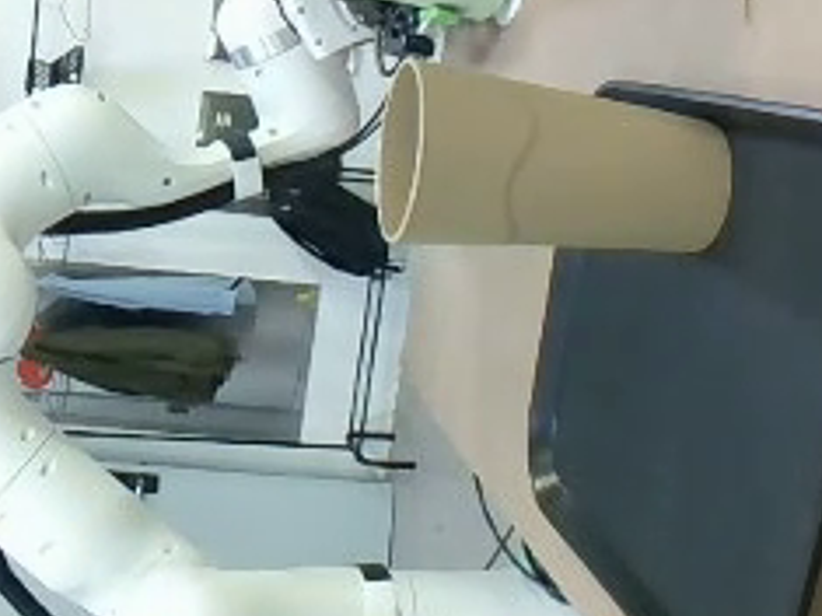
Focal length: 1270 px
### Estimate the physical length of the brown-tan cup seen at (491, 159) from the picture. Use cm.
About 16.8 cm

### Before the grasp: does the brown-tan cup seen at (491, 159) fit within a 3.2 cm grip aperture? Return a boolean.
False

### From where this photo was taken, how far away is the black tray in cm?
About 60.1 cm

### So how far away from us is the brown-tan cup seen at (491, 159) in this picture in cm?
About 54.6 cm

